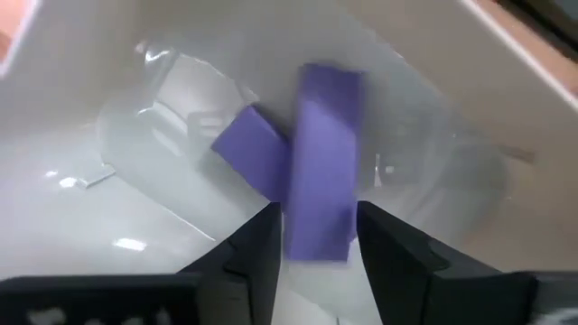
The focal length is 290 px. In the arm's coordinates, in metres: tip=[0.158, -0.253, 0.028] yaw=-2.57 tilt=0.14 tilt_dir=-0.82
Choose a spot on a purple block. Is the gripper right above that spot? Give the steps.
Purple block: pixel (321, 201)
Going straight down, the gripper lands at: (322, 213)
Offset right in the image ≈ 0.000 m
Offset up in the image ≈ 0.004 m
Image right, in the arm's axes = (cos(yaw), sin(yaw)) = (cos(-2.57), sin(-2.57)) = (-0.841, -0.541)
Image up, in the arm's axes = (-sin(yaw), cos(yaw)) = (0.541, -0.841)
Move = offset right × image right + offset up × image up = 0.000 × (-0.841, -0.541) + 0.004 × (0.541, -0.841) = (0.002, -0.003) m
New position = tip + move = (0.158, -0.253) + (0.002, -0.003) = (0.160, -0.256) m
Distance to move = √(0.002² + (-0.003)²) = 0.004 m
Lined up (within 0.02 m)? 0.004 < 0.02, so yes
